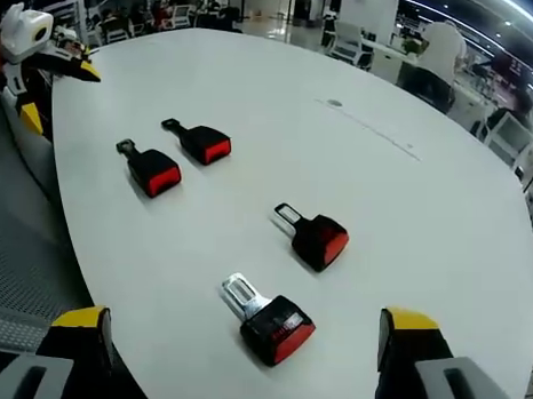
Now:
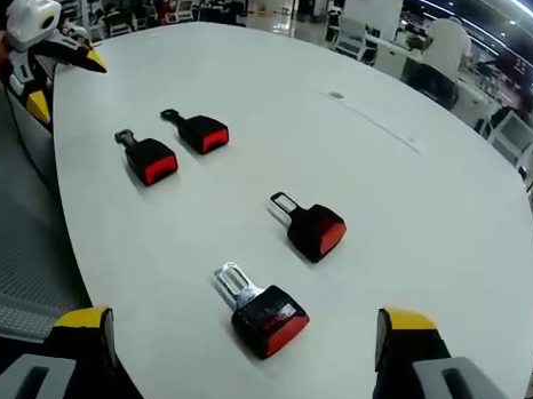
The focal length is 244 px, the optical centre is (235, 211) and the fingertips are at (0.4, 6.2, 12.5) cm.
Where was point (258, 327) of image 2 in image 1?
[267, 337]
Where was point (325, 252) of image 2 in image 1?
[329, 261]
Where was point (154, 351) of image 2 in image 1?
[162, 361]
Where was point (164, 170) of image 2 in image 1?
[167, 182]
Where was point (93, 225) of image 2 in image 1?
[97, 237]
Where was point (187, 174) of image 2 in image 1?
[190, 185]
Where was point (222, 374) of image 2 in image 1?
[231, 382]
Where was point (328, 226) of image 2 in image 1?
[332, 237]
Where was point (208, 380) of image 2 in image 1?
[217, 388]
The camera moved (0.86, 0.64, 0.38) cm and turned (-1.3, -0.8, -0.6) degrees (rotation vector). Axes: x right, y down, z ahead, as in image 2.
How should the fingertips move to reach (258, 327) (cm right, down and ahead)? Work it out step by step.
Same point in image 1: (267, 337)
Lens distortion: too large to triangulate
Depth: about 17.2 cm
Right of the camera: about 1.8 cm
Down from the camera: about 8.9 cm
From the fingertips = (right, down, depth) - fingertips = (1.8, 8.9, 17.2) - (0.4, 6.2, 12.5) = (1.4, 2.7, 4.7) cm
Between the fingers? no
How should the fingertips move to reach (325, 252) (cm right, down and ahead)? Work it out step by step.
Same point in image 1: (329, 261)
Lens distortion: small
With the camera's turn undone = (329, 261) rotated by (1.3, 0.8, 0.6) degrees = (332, 257)
Shift in x = 332 - 325 = 7 px, too small to triangulate
Depth: about 23.8 cm
Right of the camera: about 9.4 cm
Down from the camera: about 4.2 cm
From the fingertips = (right, down, depth) - fingertips = (9.4, 4.2, 23.8) - (0.4, 6.2, 12.5) = (9.0, -2.0, 11.3) cm
Between the fingers? no
